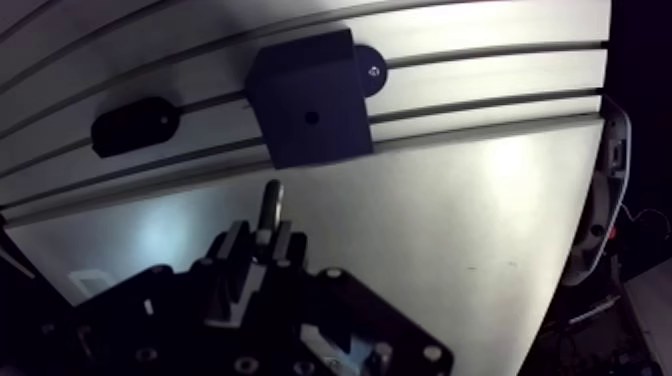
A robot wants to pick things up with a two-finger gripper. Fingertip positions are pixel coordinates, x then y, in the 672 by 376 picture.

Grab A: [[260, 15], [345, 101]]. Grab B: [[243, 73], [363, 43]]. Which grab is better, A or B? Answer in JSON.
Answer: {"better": "B", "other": "finger_hits_object"}

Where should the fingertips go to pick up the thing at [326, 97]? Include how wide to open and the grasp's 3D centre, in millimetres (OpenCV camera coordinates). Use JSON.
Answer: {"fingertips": [[248, 54], [372, 76]], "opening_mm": 90, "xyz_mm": [-15, -95, 260]}

